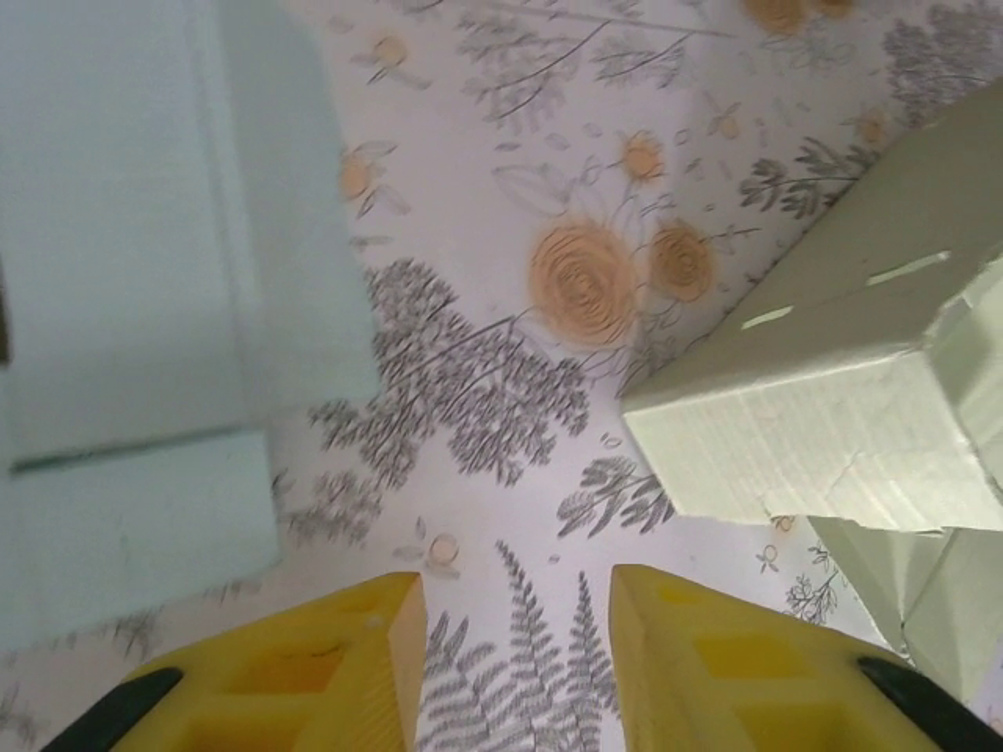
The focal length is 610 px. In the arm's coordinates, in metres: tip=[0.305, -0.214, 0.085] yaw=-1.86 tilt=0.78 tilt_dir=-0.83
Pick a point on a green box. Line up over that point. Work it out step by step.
Green box: at (831, 408)
Where the gripper would land: (392, 562)
Offset right in the image ≈ 0.071 m
Offset up in the image ≈ 0.033 m
Image right, in the arm's axes = (cos(yaw), sin(yaw)) = (cos(-1.86), sin(-1.86)) = (-0.285, -0.958)
Image up, in the arm's axes = (-sin(yaw), cos(yaw)) = (0.958, -0.285)
Move = offset right × image right + offset up × image up = 0.071 × (-0.285, -0.958) + 0.033 × (0.958, -0.285) = (0.011, -0.077) m
Goal = tip + move = (0.305, -0.214) + (0.011, -0.077) = (0.316, -0.291) m
Length of the move = √(0.011² + (-0.077)²) = 0.078 m
Lined up before moving (within 0.02 m)? 0.078 ≥ 0.02, so no
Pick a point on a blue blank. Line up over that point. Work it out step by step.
Blue blank: at (141, 235)
Where the gripper would land: (392, 562)
Offset right in the image ≈ -0.059 m
Offset up in the image ≈ 0.066 m
Image right, in the arm's axes = (cos(yaw), sin(yaw)) = (cos(-1.86), sin(-1.86)) = (-0.285, -0.958)
Image up, in the arm's axes = (-sin(yaw), cos(yaw)) = (0.958, -0.285)
Move = offset right × image right + offset up × image up = -0.059 × (-0.285, -0.958) + 0.066 × (0.958, -0.285) = (0.080, 0.038) m
Goal = tip + move = (0.305, -0.214) + (0.080, 0.038) = (0.385, -0.176) m
Length of the move = √(0.080² + 0.038²) = 0.089 m
Lined up before moving (within 0.02 m)? 0.089 ≥ 0.02, so no
